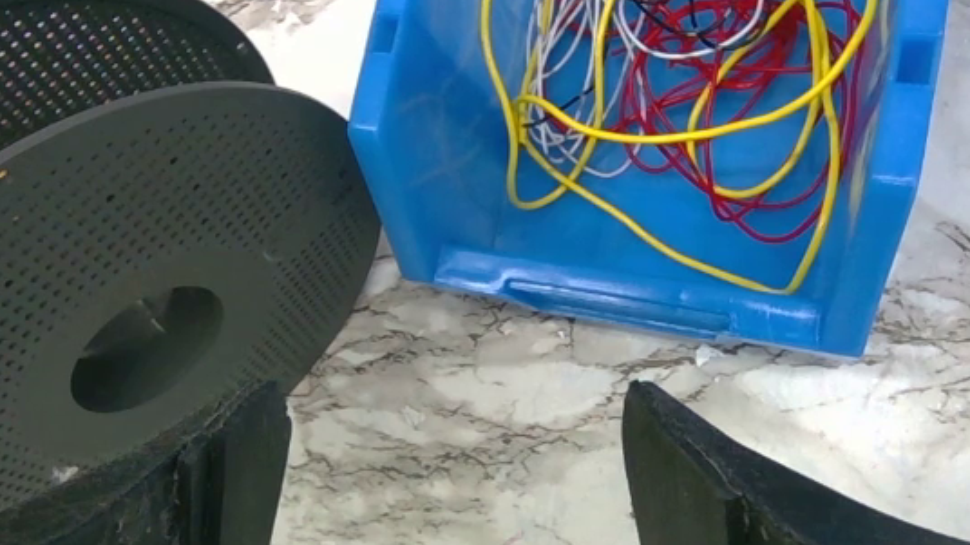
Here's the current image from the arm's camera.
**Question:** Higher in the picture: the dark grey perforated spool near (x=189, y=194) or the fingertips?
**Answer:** the dark grey perforated spool near (x=189, y=194)

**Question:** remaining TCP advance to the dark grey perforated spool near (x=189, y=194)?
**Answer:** 84 millimetres

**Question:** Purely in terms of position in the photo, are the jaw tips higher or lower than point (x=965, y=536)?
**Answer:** higher

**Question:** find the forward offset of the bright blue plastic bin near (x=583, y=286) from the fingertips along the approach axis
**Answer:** 89 millimetres

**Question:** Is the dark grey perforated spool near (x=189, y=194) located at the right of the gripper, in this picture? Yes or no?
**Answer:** no

